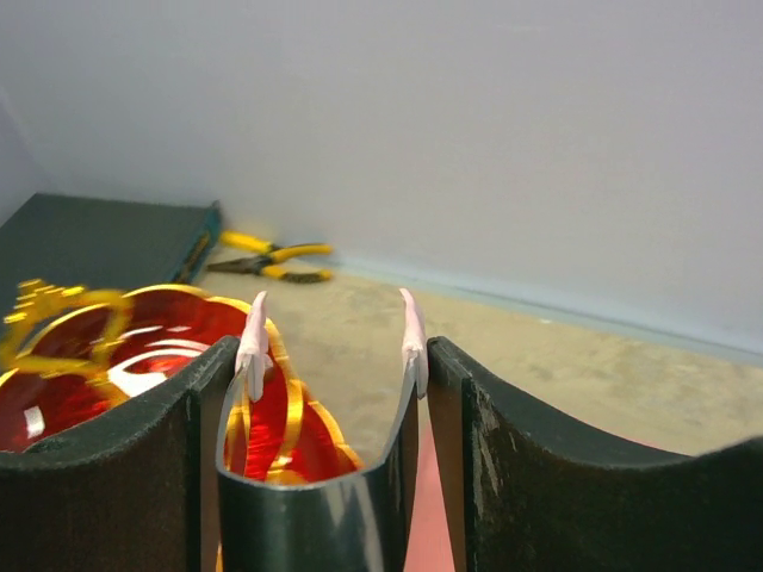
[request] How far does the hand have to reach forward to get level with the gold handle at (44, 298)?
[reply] Approximately 3.0 cm.
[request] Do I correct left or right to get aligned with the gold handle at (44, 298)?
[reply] Going by the photo, left.
